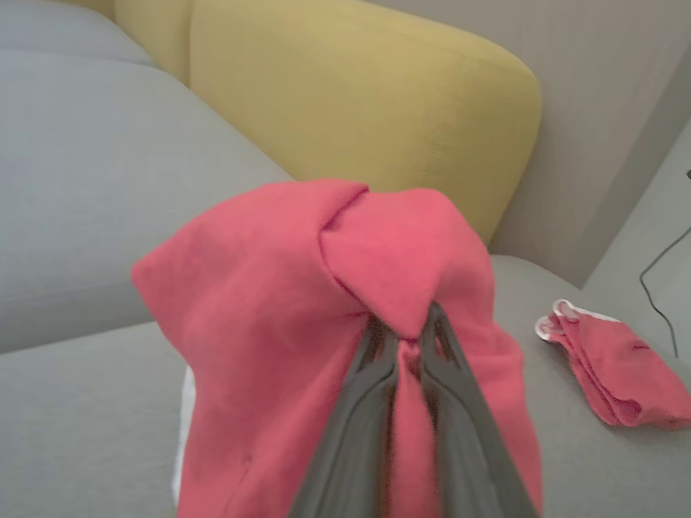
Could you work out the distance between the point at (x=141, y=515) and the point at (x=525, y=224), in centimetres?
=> 78 centimetres.
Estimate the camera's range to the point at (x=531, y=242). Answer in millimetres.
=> 772 millimetres.
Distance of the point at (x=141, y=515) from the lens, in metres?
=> 0.23 metres.
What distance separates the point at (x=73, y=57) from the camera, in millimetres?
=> 1146 millimetres.
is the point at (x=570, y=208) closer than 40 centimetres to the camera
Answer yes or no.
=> No.
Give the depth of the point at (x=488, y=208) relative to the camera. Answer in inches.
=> 29 inches.
